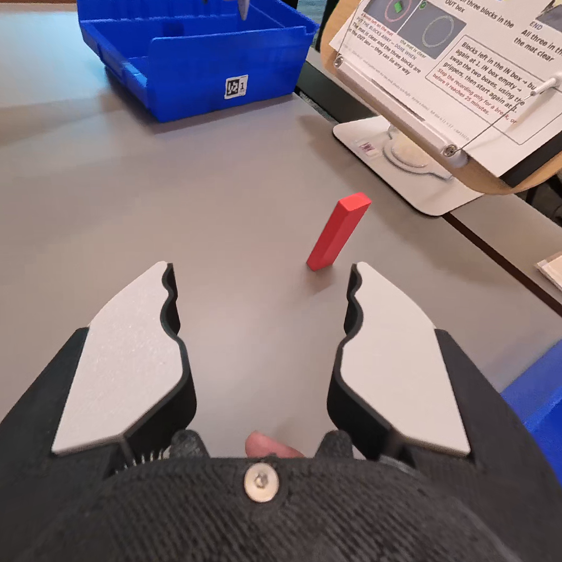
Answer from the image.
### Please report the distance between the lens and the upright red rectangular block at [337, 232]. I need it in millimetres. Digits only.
269

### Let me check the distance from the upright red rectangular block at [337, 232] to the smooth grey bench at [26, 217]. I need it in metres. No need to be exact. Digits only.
0.30

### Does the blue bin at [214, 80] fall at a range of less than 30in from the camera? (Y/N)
Y

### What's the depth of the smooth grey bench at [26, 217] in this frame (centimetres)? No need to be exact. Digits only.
27

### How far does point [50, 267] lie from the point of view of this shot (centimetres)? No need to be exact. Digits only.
25

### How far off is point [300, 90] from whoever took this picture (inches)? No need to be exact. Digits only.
22

